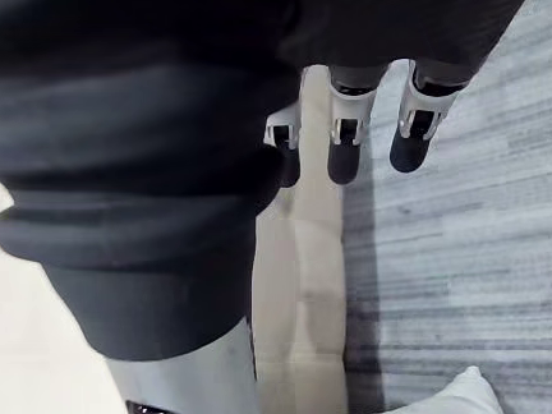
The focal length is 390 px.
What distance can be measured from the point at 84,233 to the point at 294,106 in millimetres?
102

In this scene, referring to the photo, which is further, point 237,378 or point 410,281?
point 410,281

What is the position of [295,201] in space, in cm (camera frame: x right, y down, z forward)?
(3.4, -0.9, 66.4)

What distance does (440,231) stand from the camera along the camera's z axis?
635mm

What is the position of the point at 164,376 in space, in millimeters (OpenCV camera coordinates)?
(-19, 28, 61)

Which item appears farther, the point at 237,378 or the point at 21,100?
the point at 237,378

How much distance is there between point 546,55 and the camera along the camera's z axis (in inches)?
25.15

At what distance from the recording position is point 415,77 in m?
0.126

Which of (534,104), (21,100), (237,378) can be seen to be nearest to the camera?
(21,100)

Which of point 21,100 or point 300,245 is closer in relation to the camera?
point 21,100

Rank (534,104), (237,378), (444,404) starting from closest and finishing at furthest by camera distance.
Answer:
1. (237,378)
2. (444,404)
3. (534,104)

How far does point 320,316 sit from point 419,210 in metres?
0.252

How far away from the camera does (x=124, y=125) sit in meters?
0.047

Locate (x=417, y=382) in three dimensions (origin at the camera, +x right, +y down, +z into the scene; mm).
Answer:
(220, 273, 567)

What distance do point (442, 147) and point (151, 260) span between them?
706 mm

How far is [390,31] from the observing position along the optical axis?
0.073 m

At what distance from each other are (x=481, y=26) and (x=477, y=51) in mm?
13

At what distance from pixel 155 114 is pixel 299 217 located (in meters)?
0.612

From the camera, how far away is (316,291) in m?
0.621

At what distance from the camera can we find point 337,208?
74.3 cm

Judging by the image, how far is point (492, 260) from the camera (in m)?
0.579

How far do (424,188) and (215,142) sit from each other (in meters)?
0.676

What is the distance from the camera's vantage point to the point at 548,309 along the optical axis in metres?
0.516
